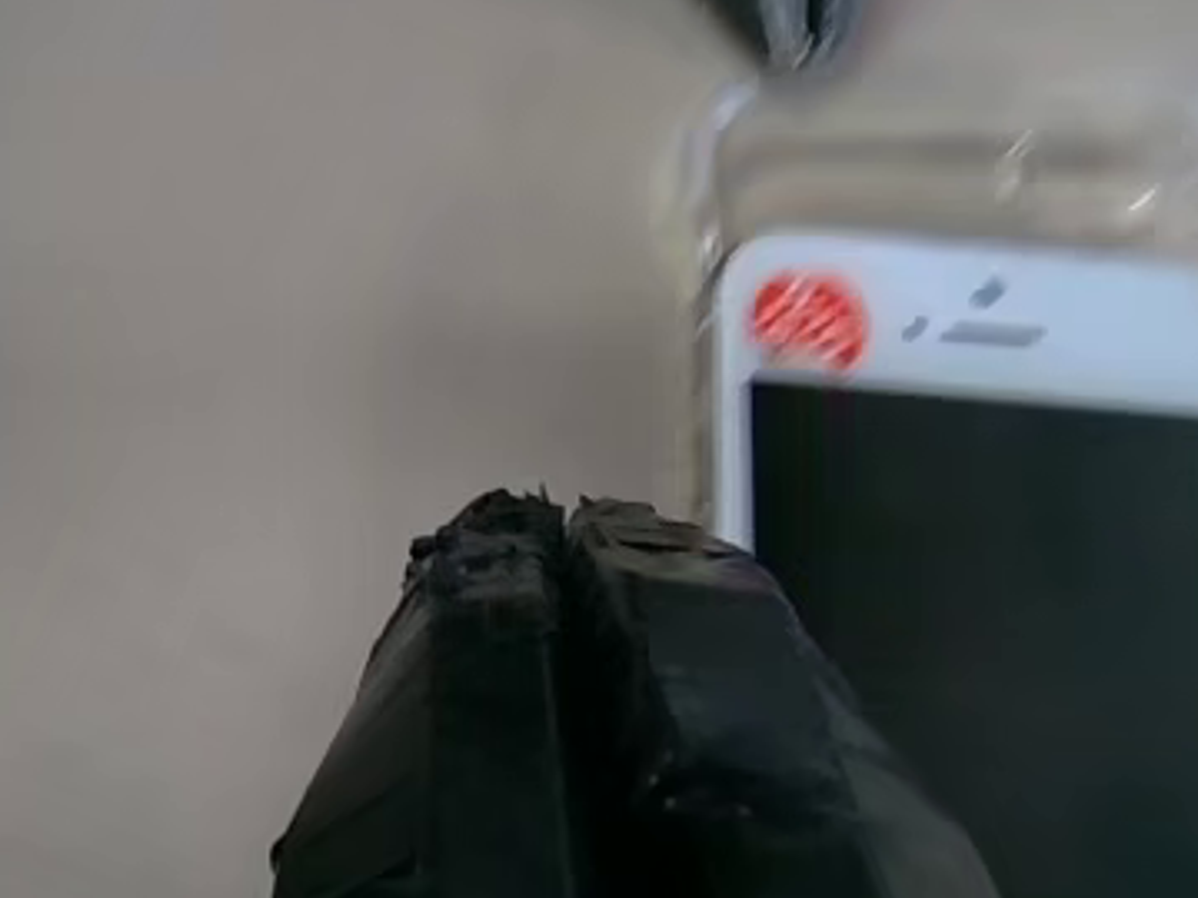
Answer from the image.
Estimate the small red sticker seen at (810, 314)'s real width, not how big it looks in the image. A rough figure will do. Answer: 0.01 m
What's the range from the camera to the small red sticker seen at (810, 314)? A rough figure will do. Answer: 0.13 m
distance camera the white smartphone seen at (1003, 457)
A rough figure will do. Answer: 0.13 m
